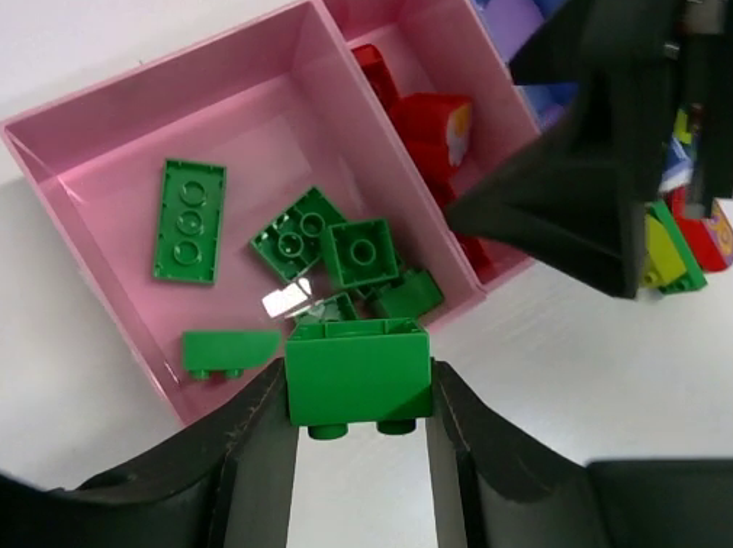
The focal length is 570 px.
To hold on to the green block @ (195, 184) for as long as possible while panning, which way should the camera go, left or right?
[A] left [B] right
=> A
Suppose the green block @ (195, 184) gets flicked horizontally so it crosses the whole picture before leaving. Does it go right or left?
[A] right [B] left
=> A
